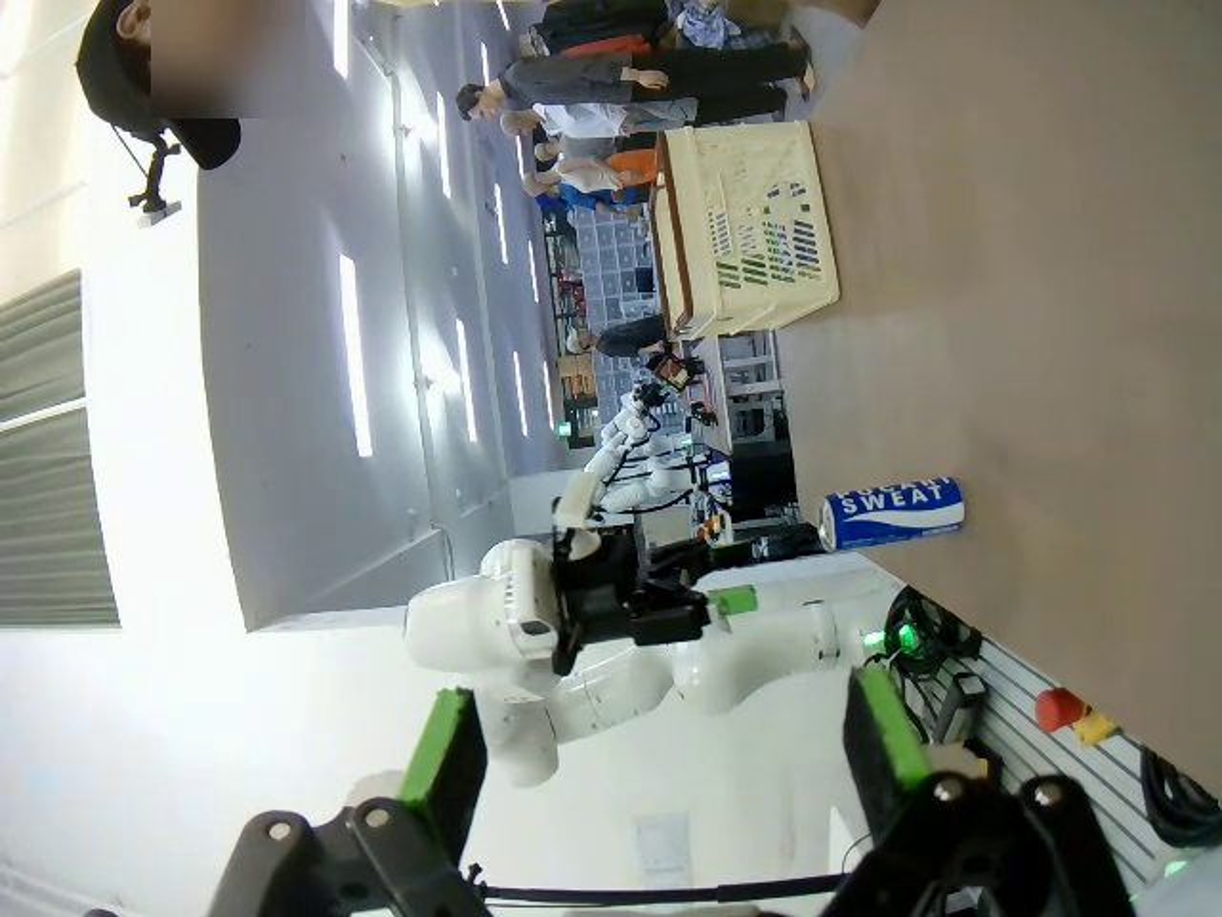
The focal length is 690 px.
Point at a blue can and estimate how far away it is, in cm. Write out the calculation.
Pixel: (871, 516)
Edges: (887, 487), (895, 542)
Apparent size = sqrt((895 - 887)^2 + (542 - 487)^2) = 56 px
True size: about 4.8 cm
Depth = focal length * true size / apparent size = 690 * 4.8 / 56 = 59.1 cm
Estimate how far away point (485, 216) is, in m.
5.326
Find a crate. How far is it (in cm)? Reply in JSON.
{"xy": [739, 214], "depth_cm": 80.5}
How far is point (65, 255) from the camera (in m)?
2.200
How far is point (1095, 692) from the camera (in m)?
0.352
